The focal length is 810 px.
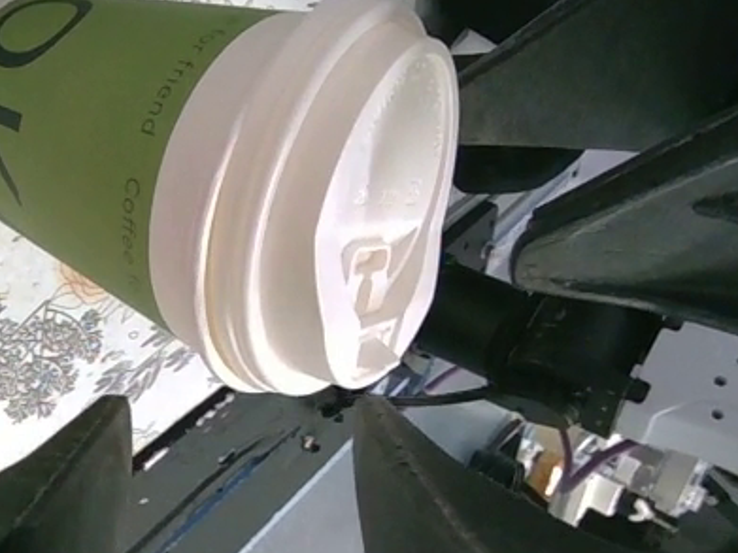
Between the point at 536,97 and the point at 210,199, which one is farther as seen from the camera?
the point at 536,97

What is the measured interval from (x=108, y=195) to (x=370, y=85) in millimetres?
57

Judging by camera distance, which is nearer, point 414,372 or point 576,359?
point 576,359

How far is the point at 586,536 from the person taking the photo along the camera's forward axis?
8.3cm

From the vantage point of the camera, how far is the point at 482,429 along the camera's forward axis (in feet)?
2.733

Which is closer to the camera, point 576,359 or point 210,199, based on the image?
point 210,199

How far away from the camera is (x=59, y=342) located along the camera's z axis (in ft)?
0.914

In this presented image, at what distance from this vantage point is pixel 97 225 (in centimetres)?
16.7

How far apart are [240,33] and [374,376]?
0.267 feet

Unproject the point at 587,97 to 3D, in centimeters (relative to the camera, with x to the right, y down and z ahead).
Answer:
(5.4, -4.5, 21.4)

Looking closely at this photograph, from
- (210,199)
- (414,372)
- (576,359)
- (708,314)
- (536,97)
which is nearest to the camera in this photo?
(210,199)

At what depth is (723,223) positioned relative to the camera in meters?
0.162

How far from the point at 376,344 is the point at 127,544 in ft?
0.777

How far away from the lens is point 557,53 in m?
0.205

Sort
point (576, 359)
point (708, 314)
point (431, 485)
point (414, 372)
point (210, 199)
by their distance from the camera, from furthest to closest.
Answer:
point (414, 372), point (576, 359), point (708, 314), point (210, 199), point (431, 485)

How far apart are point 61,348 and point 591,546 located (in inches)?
9.44

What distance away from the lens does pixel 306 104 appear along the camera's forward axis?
148 millimetres

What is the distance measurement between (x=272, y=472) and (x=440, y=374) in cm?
20.0

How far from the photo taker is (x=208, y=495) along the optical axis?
411 millimetres

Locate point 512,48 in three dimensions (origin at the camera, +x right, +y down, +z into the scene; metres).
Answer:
(0.034, -0.055, 0.204)

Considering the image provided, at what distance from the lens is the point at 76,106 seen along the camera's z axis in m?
0.169

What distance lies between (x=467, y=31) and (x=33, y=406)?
0.281 meters

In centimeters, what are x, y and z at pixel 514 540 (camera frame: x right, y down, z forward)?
(1.4, 2.6, 8.1)
